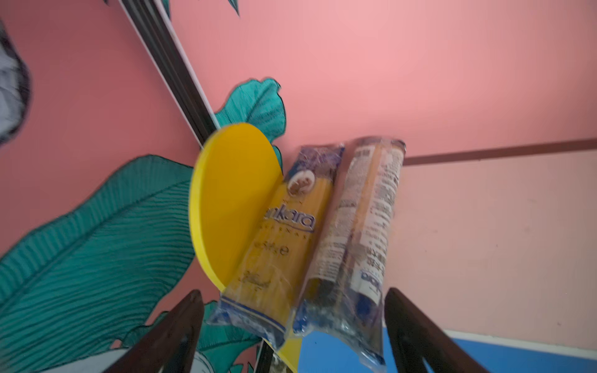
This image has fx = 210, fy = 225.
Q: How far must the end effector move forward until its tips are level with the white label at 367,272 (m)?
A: 0.064 m
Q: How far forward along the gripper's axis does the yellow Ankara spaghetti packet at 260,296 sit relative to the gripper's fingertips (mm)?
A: 63 mm
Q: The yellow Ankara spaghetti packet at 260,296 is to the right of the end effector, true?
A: No
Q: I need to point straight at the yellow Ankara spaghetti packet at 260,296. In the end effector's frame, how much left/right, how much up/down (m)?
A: 0.030 m to the left and 0.084 m down
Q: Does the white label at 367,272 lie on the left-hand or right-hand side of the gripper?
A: Right
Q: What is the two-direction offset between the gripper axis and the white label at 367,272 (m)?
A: 0.064 m to the right and 0.059 m down
